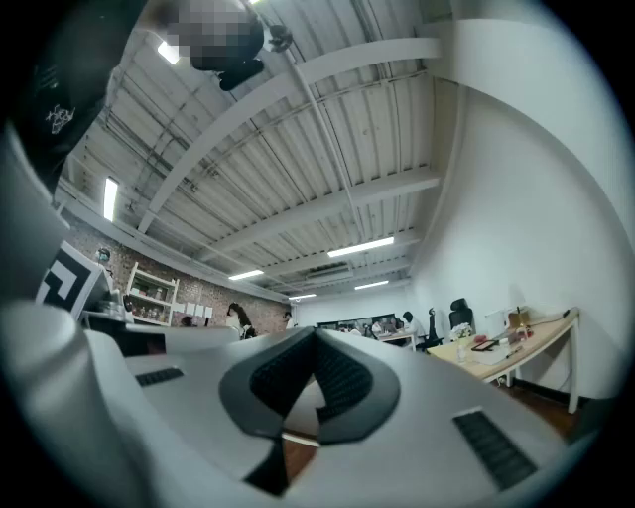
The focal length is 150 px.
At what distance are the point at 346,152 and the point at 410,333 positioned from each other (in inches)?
141.84

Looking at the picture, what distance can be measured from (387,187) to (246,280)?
4.853 meters

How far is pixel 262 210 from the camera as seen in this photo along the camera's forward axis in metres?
2.456

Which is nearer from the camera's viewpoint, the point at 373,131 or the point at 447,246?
the point at 373,131

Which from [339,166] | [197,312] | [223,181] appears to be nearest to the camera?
[339,166]

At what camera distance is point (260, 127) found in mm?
1297

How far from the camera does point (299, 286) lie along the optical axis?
17.189 feet

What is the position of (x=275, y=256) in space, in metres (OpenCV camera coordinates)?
(-1.122, 0.131, 3.917)

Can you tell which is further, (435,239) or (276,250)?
(276,250)

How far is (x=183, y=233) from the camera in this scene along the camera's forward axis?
7.020 feet

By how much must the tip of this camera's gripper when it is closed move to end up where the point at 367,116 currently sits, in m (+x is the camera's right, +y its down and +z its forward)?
(0.565, -1.545, 1.156)

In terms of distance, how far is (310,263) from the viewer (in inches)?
153.94

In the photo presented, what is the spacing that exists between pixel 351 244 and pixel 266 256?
2251mm

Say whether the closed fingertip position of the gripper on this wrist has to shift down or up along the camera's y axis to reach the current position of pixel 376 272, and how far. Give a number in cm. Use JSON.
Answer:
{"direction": "down", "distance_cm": 63.7}

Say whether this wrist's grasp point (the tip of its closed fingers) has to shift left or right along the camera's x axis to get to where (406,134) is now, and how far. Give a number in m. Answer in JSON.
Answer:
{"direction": "right", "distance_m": 1.111}

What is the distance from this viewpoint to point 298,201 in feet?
7.693

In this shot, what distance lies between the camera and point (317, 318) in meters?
5.387

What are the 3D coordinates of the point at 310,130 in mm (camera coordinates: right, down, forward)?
(-78, -1353, 1393)

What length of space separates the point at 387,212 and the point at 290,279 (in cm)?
373.3

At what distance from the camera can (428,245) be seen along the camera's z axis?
2865 mm

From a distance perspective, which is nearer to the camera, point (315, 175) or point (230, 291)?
point (315, 175)

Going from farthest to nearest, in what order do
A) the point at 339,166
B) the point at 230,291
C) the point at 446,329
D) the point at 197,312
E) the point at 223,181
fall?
the point at 230,291 → the point at 197,312 → the point at 446,329 → the point at 223,181 → the point at 339,166

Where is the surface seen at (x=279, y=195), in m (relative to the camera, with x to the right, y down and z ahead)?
(-0.589, -0.869, 2.205)

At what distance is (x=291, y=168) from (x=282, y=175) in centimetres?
16.6

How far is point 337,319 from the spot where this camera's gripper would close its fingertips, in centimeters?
559.9

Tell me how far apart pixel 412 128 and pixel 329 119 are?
3.352ft

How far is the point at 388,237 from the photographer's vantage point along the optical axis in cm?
236.3
